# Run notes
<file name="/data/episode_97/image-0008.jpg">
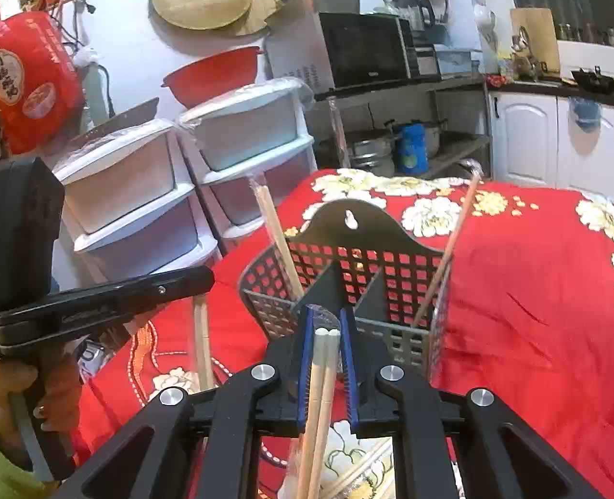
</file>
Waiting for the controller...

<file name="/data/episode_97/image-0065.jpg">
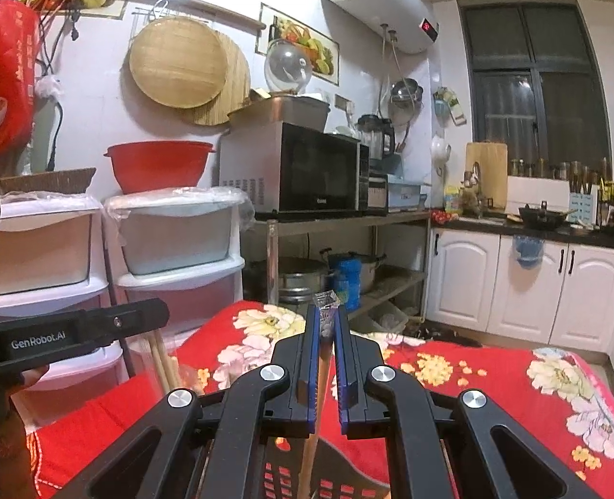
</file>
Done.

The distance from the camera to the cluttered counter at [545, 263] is 46.4 inches.
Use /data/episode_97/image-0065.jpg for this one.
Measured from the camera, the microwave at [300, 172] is 33.2 inches away.
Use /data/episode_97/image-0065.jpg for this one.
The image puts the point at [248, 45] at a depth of 39.7 inches.
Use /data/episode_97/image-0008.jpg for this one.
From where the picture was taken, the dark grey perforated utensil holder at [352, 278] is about 11.1 inches away.
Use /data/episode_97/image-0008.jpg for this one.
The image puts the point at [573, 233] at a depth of 12.5 inches.
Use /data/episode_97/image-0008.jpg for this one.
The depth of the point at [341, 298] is 11.3 inches.
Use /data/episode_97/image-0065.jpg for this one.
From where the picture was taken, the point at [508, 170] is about 67.7 inches away.
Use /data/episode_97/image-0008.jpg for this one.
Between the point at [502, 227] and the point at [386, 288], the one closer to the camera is the point at [386, 288].
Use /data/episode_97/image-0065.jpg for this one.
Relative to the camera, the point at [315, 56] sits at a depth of 51.1 inches.
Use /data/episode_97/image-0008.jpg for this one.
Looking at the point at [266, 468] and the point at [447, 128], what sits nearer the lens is the point at [266, 468].
